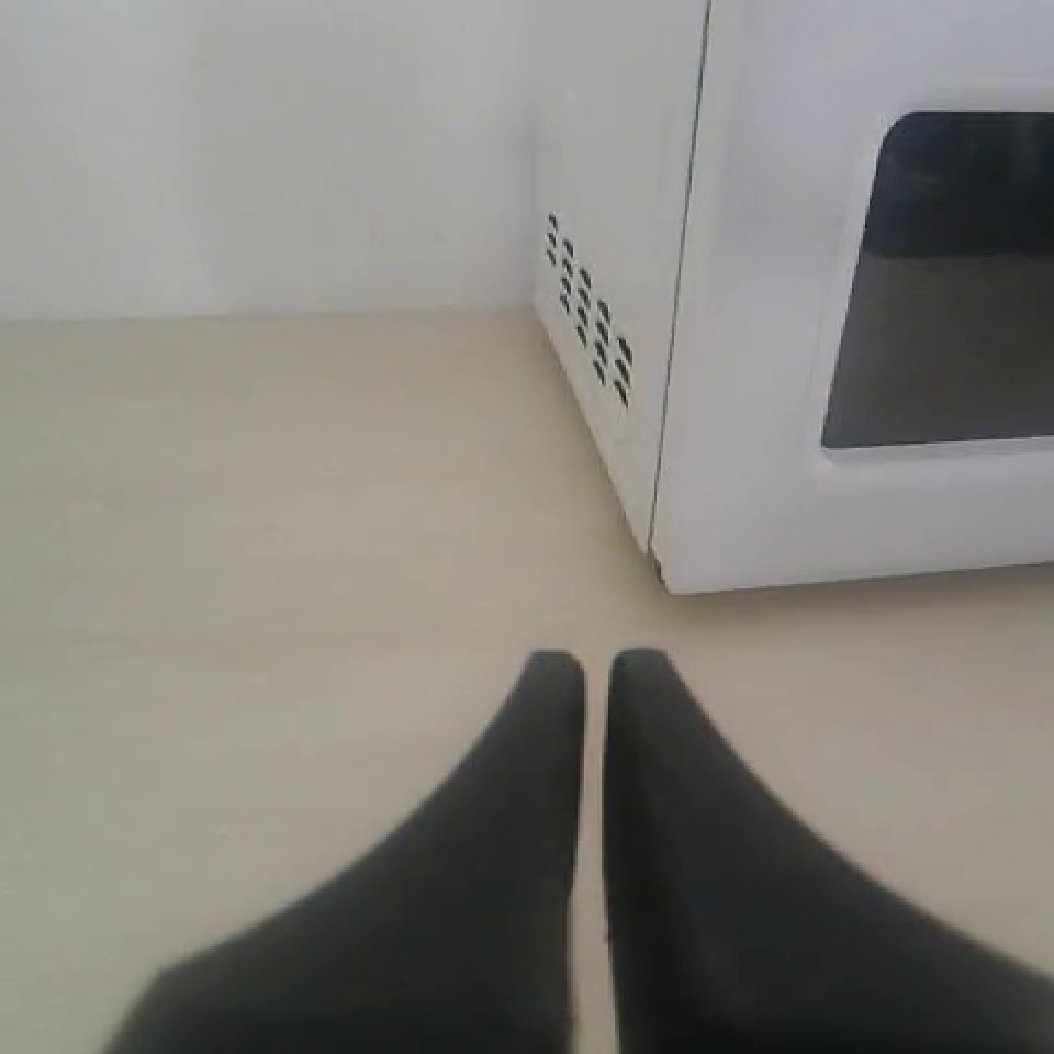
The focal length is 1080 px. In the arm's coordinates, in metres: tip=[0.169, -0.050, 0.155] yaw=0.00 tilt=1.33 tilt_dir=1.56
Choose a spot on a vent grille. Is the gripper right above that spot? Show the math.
Vent grille: at (587, 312)
Where the gripper would land: below the image
Offset right in the image ≈ -0.006 m
Offset up in the image ≈ 0.393 m
Image right, in the arm's axes = (cos(yaw), sin(yaw)) = (cos(0.00), sin(0.00)) = (1.000, 0.000)
Image up, in the arm's axes = (-sin(yaw), cos(yaw)) = (0.000, 1.000)
Move = offset right * image right + offset up * image up = -0.006 * (1.000, 0.000) + 0.393 * (0.000, 1.000) = (-0.006, 0.393) m
Goal = tip + move = (0.169, -0.050) + (-0.006, 0.393) = (0.163, 0.343) m
Length of the move = sqrt((-0.006)^2 + 0.393^2) = 0.393 m
Lined up (within 0.02 m)? 0.393 >= 0.02, so no
